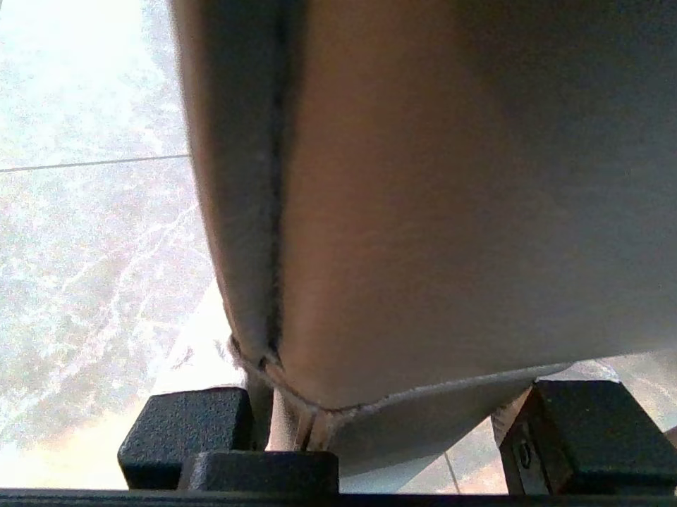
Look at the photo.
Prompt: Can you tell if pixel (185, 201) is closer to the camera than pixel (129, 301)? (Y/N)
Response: N.

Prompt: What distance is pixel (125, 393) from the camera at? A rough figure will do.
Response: 54 cm.

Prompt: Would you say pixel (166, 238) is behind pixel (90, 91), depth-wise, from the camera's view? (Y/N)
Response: N.

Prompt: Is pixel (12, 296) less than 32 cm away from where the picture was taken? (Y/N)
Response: N.

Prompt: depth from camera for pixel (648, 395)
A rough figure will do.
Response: 66 cm.

